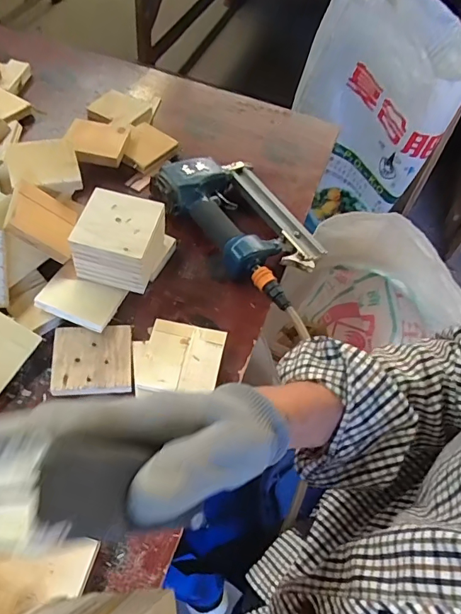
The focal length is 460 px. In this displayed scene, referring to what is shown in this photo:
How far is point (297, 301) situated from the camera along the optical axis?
1085 millimetres

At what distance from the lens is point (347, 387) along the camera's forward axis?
13.05 inches

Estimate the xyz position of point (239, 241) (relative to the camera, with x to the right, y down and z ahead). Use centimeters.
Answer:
(1.0, -8.5, 61.1)

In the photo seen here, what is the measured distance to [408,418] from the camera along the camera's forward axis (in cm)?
33.6

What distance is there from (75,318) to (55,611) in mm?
361

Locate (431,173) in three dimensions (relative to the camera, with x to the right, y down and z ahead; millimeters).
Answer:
(633, -422, 1522)

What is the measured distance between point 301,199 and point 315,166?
7.8 centimetres

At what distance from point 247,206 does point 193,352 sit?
26.0 centimetres

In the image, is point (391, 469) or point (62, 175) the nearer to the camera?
point (391, 469)

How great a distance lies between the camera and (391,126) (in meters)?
1.044

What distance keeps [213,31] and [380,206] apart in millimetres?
1704

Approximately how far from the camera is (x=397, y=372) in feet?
1.165

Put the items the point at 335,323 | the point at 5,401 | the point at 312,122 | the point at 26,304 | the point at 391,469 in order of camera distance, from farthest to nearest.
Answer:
the point at 335,323, the point at 312,122, the point at 26,304, the point at 5,401, the point at 391,469

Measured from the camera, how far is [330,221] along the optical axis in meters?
0.746

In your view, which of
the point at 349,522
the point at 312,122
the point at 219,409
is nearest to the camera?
the point at 219,409

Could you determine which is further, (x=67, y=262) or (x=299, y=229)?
(x=299, y=229)

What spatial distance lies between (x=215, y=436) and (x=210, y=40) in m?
2.667

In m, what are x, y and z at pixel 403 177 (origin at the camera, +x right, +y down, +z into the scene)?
(0.401, -0.300, 1.115)

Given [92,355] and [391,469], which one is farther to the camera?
[92,355]

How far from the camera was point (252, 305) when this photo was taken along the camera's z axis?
24.48 inches

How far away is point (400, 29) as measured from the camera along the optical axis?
3.157 feet

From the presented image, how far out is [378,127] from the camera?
1074mm
